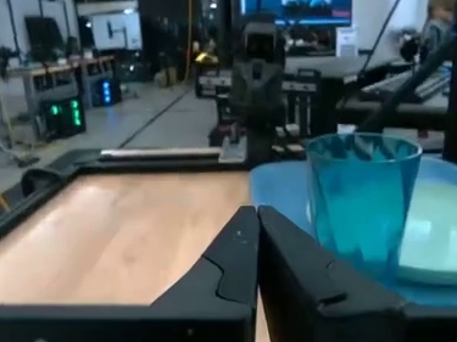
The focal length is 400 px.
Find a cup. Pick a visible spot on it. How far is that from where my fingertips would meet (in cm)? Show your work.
Where the fingertips would meet: at (258, 231), depth ≈ 11.0 cm
Cup: at (362, 164), depth ≈ 28.7 cm
Forward = object depth − fingertip depth = 28.7 − 11.0 = 17.7 cm
Right of the fingertips ≈ 9.3 cm
Down from the fingertips ≈ -1.7 cm
Distance = √(forward² + right² + down²) = √(17.7² + 9.3² + (-1.7)²) = 20.1 cm
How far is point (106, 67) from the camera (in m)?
5.348
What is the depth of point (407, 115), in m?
0.922
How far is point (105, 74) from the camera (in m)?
5.250
